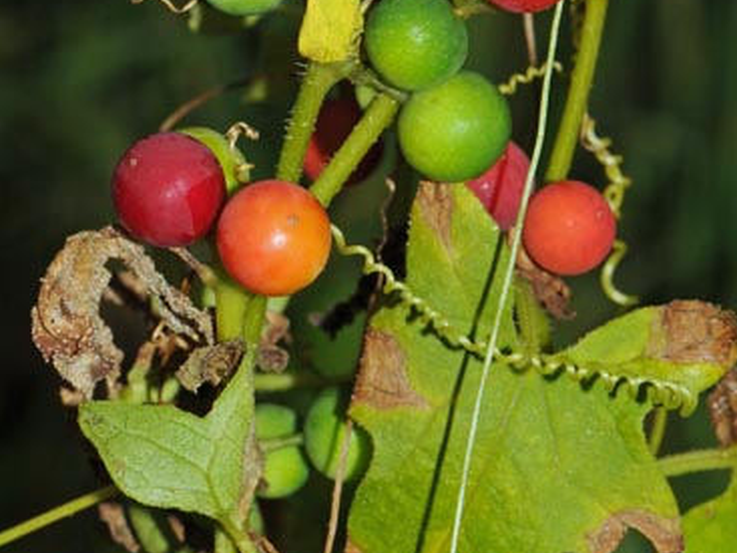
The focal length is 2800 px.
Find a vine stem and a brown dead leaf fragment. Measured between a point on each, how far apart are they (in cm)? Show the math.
Vine stem: pixel (490, 350), depth ~ 20.5 cm
Brown dead leaf fragment: pixel (83, 302), depth ~ 20.7 cm
Gap across the image ~ 3.0 cm
Depth gap = 20.7 - 20.5 = 0.2 cm
Straight-line distance = sqrt(gap across the image**2 + depth gap**2) = sqrt(3.0**2 + 0.2**2) = 3.0 cm
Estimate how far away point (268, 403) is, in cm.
22.9
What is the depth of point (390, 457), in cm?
20.8
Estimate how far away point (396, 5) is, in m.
0.195
